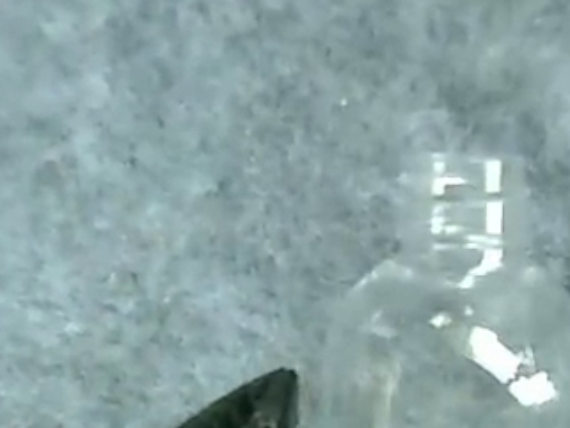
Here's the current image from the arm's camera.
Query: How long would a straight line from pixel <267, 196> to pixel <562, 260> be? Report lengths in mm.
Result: Just about 53 millimetres.
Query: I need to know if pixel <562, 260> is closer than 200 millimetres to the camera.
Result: Yes
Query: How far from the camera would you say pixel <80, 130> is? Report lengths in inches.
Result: Depth: 5.3 inches.
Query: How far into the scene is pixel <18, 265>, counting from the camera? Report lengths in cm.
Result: Somewhere near 13.8 centimetres.
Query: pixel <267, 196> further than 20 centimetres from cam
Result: No
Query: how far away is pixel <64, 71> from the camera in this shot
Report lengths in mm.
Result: Around 133 millimetres.
